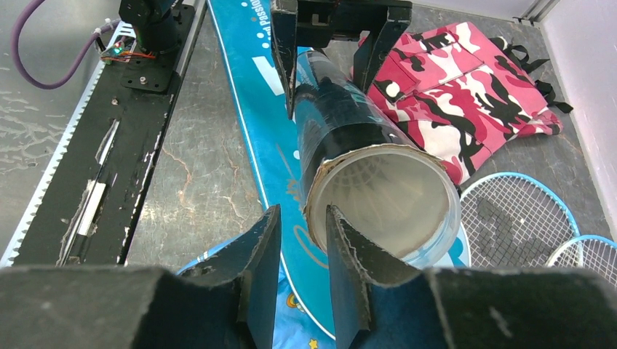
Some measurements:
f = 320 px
Input: Along the viewing direction, how far away is the spot at (79, 310) in inches?
Output: That's 1.2 in.
Input: distance camera the spot at (256, 262)
[inches]
Output: It's roughly 3.2 in from the lens.
Input: Tell me the distance from the viewpoint to the spot at (210, 146). [inches]
Output: I'd say 18.2 in.
Input: Say the depth of the spot at (217, 158). [inches]
Output: Somewhere near 17.9 in.
Input: Find the distance between the spot at (334, 335) and the camera. [inches]
Output: 14.1 in.
